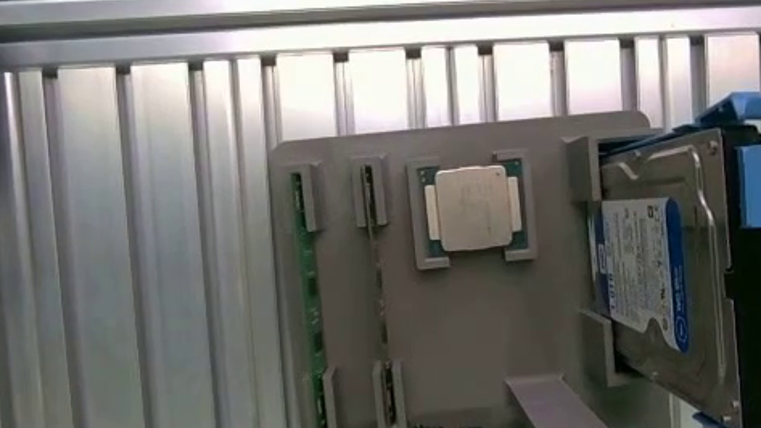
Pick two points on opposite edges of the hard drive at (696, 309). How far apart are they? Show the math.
Physical span ≈ 10.2 cm
Opposite edges: (696, 129), (696, 407)
Span in pixels = 407 - 129 = 278 px
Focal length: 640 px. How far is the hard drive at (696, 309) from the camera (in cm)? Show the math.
Distance = focal length * physical span / span in pixels = 640 * 10.2 / 278 = 23.5 cm
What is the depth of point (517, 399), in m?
0.326
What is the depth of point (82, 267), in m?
0.349
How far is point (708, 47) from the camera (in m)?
0.355
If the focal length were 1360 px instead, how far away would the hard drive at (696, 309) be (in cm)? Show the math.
Distance = focal length * physical span / span in pixels = 1360 * 10.2 / 278 = 49.9 cm
